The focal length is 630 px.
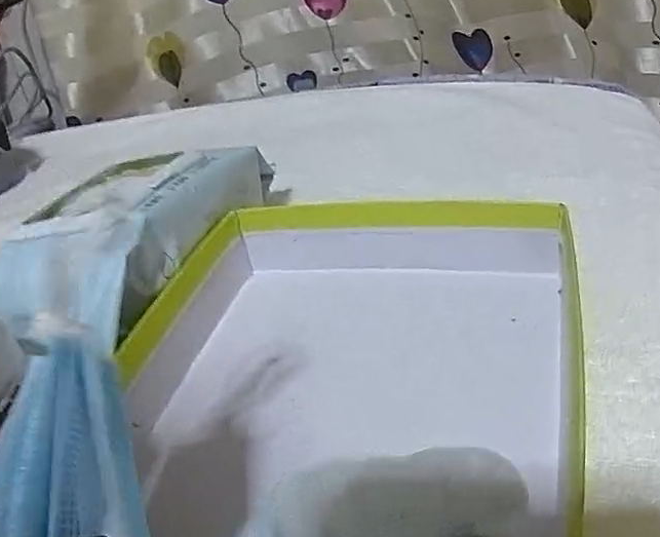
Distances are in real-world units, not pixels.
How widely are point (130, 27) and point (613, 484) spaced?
740 mm

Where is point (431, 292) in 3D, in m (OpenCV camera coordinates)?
(0.043, 0.010, 0.266)

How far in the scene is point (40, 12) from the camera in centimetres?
66.7

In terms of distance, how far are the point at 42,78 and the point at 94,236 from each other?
78.5 cm

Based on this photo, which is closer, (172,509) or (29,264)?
(172,509)

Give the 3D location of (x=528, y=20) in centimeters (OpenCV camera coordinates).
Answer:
(21.5, -29.0, 65.4)

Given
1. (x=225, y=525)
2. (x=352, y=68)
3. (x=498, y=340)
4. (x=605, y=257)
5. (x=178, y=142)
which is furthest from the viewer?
(x=352, y=68)

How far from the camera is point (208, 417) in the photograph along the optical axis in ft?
0.746

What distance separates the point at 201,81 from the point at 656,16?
1.734ft

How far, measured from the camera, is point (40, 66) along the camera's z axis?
87.1 cm

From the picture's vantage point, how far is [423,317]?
0.253m

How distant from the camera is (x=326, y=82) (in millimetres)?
751

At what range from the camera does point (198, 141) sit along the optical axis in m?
0.519

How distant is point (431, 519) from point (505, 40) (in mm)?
643

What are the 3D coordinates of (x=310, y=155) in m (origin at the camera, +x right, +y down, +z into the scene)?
(-0.014, -0.079, 0.437)

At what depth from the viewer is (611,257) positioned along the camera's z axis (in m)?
0.273

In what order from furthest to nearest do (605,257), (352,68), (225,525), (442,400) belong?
1. (352,68)
2. (605,257)
3. (442,400)
4. (225,525)

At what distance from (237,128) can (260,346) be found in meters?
0.313

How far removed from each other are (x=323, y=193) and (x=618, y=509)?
0.262m

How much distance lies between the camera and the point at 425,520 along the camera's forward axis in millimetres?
118

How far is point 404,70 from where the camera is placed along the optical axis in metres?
0.753

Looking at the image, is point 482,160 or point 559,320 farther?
point 482,160

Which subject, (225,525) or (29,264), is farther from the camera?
(29,264)
